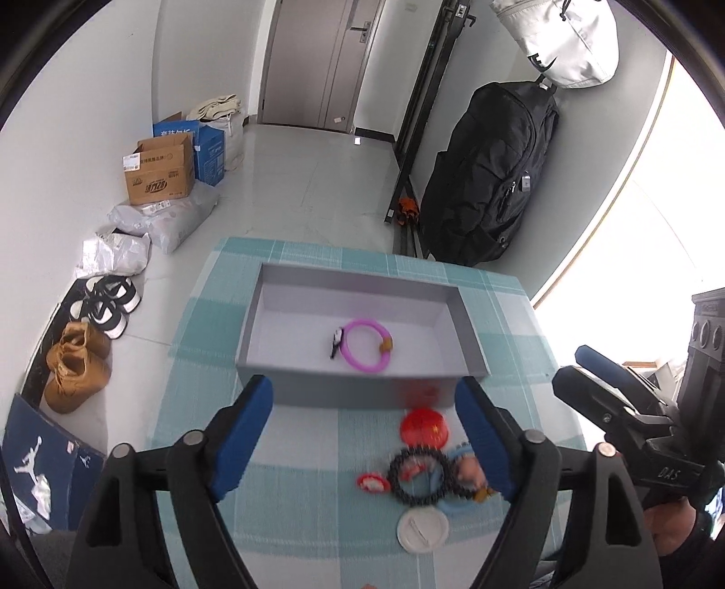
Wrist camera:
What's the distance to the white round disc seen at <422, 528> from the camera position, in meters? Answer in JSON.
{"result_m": 0.157}

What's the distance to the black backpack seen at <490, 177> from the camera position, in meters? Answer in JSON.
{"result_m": 0.434}

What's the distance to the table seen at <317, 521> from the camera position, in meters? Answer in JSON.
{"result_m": 0.151}

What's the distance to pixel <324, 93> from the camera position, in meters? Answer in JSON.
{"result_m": 1.781}

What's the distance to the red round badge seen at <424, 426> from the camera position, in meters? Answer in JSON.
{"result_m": 0.213}

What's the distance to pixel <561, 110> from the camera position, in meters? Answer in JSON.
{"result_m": 0.337}

